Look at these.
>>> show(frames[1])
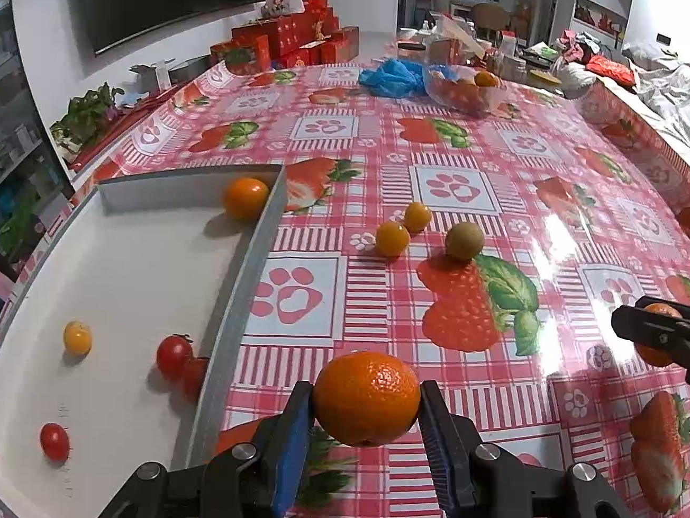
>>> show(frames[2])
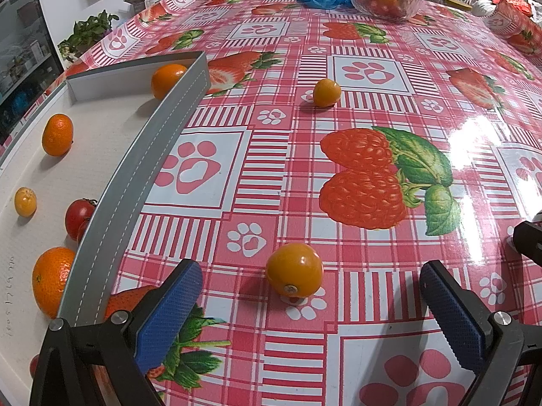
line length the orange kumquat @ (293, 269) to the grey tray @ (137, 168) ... 0.104 m
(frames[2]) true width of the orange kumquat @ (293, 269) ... 0.022 m
